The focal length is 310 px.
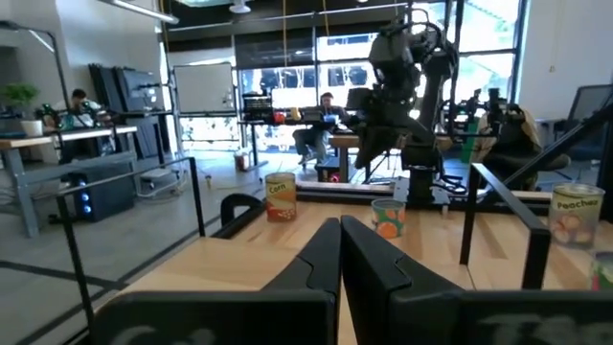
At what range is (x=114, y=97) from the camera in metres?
4.04

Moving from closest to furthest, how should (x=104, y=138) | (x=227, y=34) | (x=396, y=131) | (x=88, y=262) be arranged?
(x=396, y=131), (x=88, y=262), (x=104, y=138), (x=227, y=34)

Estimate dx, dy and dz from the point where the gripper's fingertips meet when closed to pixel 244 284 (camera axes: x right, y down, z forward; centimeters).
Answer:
(-8.9, 11.2, 26.6)

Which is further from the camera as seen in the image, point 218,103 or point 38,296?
point 218,103

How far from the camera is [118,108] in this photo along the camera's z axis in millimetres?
4055

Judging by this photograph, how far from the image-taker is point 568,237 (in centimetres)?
52.3

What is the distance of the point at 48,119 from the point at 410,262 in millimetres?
4104

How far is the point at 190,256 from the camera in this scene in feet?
1.47

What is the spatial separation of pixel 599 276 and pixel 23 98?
13.255ft

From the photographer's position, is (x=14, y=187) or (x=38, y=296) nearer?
(x=38, y=296)

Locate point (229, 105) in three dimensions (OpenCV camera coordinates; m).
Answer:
(-1.172, -1.022, 4.527)

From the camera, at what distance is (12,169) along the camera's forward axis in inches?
104.29

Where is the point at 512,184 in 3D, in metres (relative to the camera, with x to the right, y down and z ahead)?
(0.444, 0.019, 0.672)

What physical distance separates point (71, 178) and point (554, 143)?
368.4 cm

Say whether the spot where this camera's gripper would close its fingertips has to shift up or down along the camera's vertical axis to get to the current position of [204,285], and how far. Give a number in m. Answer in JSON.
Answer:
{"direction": "down", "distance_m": 0.114}

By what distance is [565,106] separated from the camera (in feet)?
12.02

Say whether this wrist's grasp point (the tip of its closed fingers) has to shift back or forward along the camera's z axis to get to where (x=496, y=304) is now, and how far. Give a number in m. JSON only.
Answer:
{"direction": "back", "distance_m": 0.074}

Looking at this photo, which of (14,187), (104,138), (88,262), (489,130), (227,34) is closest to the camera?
(489,130)

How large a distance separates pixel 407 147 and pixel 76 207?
11.157ft

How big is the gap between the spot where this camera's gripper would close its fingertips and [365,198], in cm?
68.0

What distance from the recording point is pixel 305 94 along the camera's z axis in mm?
4388

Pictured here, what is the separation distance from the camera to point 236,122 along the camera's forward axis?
4.56 meters

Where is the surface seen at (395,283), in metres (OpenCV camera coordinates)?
(0.017, 0.021, 0.062)

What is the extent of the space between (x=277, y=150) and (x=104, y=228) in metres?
2.41

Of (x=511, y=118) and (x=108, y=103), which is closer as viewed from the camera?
(x=511, y=118)

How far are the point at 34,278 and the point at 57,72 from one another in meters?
2.89

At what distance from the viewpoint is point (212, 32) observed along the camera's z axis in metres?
4.50
